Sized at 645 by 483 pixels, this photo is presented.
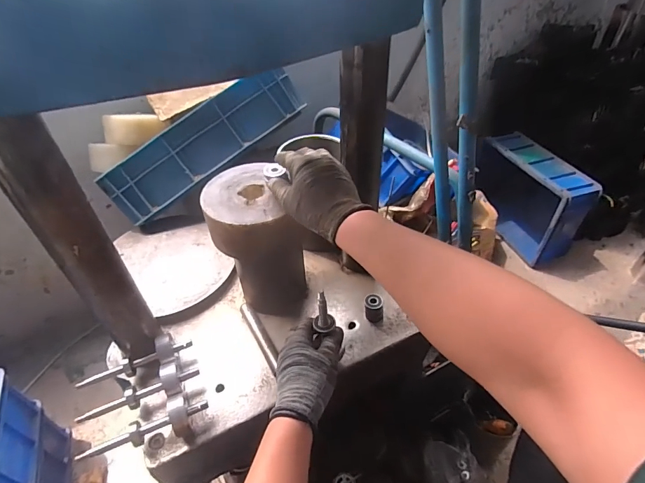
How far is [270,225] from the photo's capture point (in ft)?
1.673

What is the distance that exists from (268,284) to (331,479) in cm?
51.7

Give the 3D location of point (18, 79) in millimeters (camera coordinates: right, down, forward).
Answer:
(-230, -123, 294)

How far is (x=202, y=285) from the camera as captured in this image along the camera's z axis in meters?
0.688

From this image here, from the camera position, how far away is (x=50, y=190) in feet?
1.280

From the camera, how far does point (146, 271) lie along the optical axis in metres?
0.720

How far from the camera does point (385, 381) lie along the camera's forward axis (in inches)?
35.95

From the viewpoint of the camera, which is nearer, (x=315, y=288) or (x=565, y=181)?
(x=315, y=288)

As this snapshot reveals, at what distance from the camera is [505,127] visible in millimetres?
1535

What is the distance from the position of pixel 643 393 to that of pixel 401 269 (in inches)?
7.93

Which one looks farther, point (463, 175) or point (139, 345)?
point (463, 175)

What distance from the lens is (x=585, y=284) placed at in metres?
1.244

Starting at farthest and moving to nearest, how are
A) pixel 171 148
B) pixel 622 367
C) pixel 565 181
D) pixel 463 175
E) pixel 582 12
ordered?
pixel 582 12
pixel 565 181
pixel 171 148
pixel 463 175
pixel 622 367

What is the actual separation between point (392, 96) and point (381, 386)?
0.906 m

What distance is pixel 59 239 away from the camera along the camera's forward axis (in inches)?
16.78

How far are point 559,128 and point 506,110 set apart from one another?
0.217 metres

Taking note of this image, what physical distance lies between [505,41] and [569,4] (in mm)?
305

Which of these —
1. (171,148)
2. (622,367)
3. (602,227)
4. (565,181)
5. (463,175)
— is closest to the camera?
(622,367)

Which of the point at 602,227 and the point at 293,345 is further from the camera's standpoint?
the point at 602,227

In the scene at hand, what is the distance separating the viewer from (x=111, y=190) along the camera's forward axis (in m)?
0.751

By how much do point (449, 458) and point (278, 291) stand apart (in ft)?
1.684

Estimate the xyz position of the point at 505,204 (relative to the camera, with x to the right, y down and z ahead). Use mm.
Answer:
(640, -129, 1364)

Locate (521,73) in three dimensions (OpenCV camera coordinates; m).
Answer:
(0.736, -0.622, 1.437)
